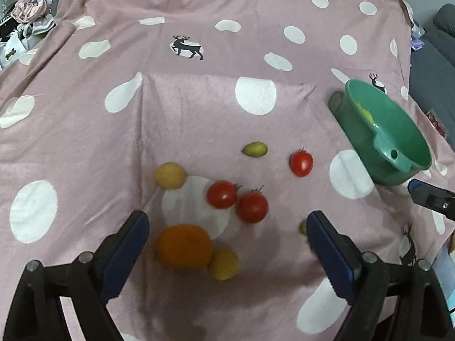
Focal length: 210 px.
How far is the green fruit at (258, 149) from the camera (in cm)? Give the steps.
Real span ≈ 3.2 cm
Edges: (241, 151), (268, 148)
Span in the image = √((268 - 241)² + (151 - 148)²) = 27 px
Depth = focal length × real span / span in the image = 210 × 3.2 / 27 = 24.9 cm
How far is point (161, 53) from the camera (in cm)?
33.7
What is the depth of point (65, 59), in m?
0.281
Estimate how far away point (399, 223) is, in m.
0.241
